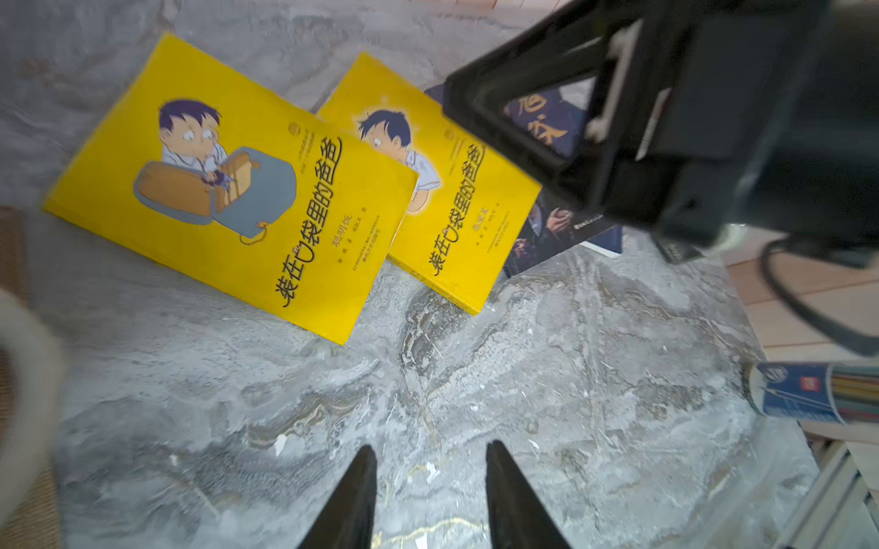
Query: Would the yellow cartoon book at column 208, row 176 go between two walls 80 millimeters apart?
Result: Nope
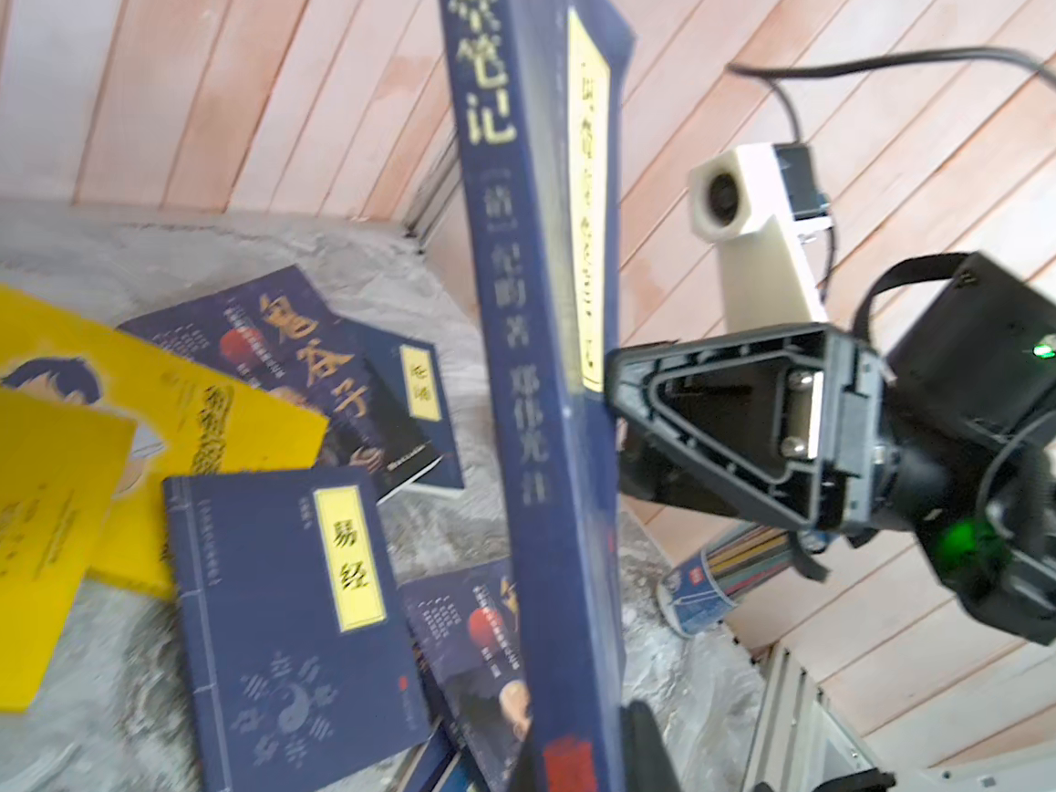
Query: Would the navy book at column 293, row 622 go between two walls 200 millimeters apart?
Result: Yep
